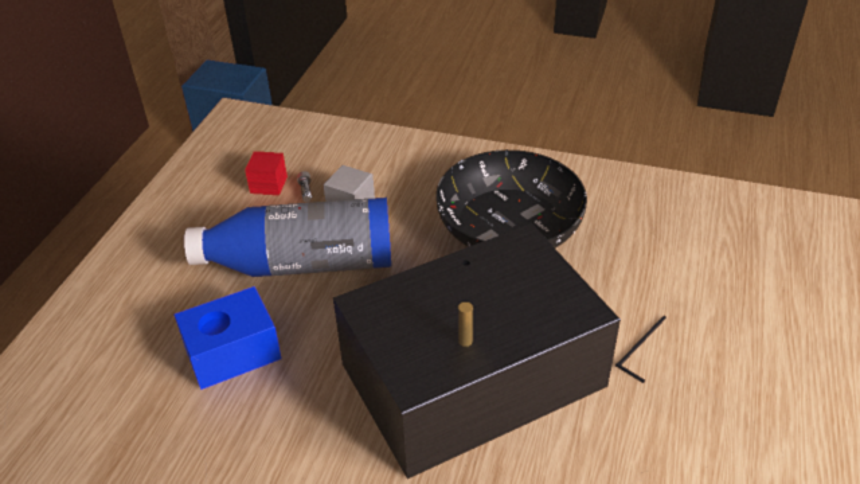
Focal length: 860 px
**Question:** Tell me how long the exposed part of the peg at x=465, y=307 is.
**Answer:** 32 millimetres

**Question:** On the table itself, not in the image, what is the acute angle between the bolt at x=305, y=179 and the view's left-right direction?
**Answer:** 78 degrees

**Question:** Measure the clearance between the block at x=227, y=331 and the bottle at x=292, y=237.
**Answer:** 29 millimetres

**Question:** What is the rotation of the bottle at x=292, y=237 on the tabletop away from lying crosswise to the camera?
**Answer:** 5 degrees

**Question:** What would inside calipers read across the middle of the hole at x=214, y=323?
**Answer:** 23 millimetres

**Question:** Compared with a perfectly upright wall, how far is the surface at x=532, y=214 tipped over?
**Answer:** 90 degrees

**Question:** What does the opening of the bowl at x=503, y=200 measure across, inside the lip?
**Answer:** 123 millimetres

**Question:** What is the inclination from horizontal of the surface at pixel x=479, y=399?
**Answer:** 90 degrees

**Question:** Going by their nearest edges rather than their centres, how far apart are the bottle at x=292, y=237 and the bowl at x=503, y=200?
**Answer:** 41 millimetres

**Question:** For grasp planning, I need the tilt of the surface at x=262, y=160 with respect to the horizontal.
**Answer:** 0 degrees

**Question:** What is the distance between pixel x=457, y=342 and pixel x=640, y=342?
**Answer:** 165 millimetres

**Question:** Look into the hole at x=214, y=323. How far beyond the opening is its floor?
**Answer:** 8 millimetres

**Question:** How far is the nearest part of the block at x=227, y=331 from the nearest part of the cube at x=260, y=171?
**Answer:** 151 millimetres

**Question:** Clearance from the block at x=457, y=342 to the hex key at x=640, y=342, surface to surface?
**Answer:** 15 millimetres

